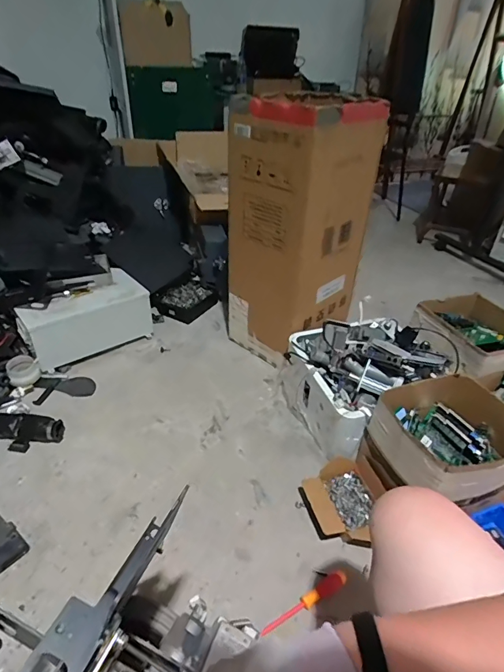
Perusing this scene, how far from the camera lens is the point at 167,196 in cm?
202.1

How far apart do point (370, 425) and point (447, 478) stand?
228 mm

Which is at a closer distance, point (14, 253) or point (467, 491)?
point (467, 491)

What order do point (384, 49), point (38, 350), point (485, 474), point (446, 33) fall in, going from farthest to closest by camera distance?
point (384, 49)
point (446, 33)
point (38, 350)
point (485, 474)

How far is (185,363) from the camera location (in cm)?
148.8

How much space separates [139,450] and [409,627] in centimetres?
91.7

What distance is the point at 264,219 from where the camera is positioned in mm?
1192

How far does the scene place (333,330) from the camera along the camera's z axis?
1187 mm

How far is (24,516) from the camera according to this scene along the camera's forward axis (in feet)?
3.290

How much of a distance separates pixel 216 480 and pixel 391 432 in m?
0.478

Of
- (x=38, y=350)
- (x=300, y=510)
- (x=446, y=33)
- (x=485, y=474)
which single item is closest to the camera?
(x=485, y=474)

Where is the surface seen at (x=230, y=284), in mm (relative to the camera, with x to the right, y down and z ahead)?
(-73, -179, 1415)

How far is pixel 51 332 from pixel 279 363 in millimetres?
789

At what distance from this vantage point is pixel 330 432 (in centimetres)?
110.5

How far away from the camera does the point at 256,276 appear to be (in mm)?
1326

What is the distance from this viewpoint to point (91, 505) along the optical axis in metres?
1.044

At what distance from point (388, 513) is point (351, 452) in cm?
58.4

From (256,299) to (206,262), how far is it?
0.508 m

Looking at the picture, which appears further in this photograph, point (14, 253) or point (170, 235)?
point (170, 235)

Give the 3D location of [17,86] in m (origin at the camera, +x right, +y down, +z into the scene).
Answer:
(-0.830, -0.883, 1.446)

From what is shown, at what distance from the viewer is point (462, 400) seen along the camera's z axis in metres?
1.015

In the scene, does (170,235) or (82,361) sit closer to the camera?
(82,361)

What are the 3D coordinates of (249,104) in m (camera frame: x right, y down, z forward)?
(-0.007, -0.597, 1.053)
